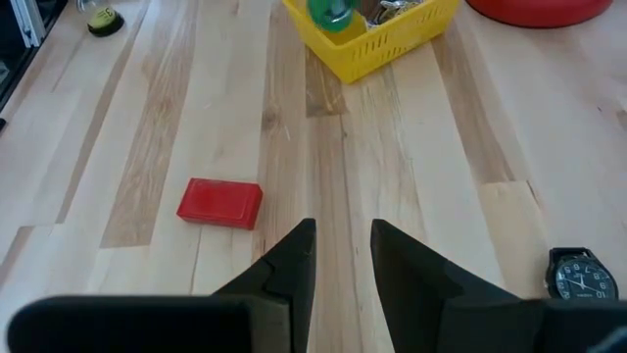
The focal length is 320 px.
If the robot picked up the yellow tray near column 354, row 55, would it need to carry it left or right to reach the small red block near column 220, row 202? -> Left.
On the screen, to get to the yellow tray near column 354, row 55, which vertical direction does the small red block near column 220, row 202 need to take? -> Up.
